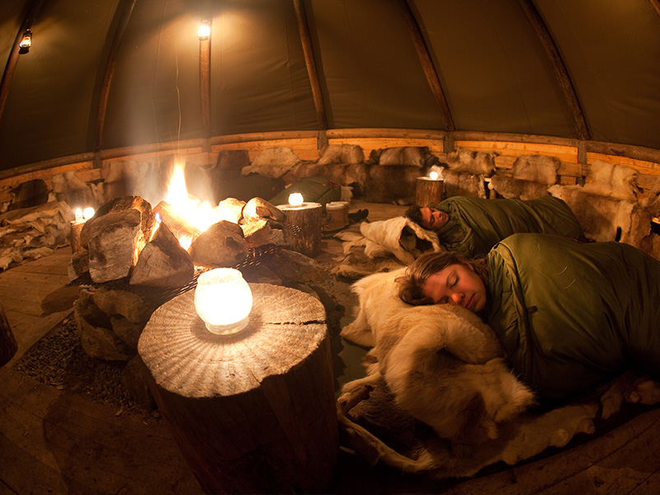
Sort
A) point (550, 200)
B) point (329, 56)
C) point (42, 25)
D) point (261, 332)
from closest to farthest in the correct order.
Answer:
1. point (261, 332)
2. point (550, 200)
3. point (42, 25)
4. point (329, 56)

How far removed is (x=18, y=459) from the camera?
1830mm

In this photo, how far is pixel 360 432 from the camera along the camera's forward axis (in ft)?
5.24

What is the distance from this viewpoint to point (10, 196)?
216 inches

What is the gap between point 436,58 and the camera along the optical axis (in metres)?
5.32

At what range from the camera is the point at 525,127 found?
501 centimetres

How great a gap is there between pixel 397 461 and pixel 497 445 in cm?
44

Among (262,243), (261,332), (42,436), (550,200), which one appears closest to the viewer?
(261,332)

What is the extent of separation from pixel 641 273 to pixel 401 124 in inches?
203

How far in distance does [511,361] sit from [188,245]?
229cm

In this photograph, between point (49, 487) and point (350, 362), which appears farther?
point (350, 362)

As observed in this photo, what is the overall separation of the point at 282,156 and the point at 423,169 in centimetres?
263

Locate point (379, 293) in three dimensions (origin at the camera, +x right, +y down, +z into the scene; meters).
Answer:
(0.32, 0.30, 2.36)

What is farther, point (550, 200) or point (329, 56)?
point (329, 56)

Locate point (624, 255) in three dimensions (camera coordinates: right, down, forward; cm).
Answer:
(154, 4, 186)

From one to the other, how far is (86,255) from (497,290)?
2.72m

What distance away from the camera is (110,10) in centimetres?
521

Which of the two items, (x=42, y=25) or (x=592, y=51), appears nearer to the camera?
(x=592, y=51)

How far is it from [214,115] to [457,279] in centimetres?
646

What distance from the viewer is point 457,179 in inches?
216

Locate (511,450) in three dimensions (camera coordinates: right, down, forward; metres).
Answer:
(0.76, 0.85, 1.51)

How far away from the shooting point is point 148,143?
6.91 metres

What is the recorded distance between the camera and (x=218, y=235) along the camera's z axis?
8.59 feet
